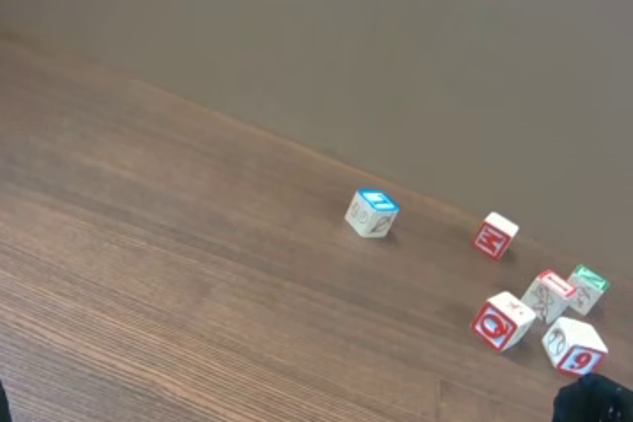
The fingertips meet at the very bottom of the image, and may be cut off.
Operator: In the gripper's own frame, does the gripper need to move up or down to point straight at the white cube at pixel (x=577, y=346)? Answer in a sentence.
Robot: In the gripper frame, pointing straight at the white cube at pixel (x=577, y=346) requires the gripper to move down.
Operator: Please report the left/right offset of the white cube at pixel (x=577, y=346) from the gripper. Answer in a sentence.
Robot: The side offset from the fingertips to the white cube at pixel (x=577, y=346) works out to 208 millimeters to the right.
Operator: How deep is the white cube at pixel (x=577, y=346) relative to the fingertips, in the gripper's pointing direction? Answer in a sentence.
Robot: The axial distance from the jaws to the white cube at pixel (x=577, y=346) is 262 millimeters.
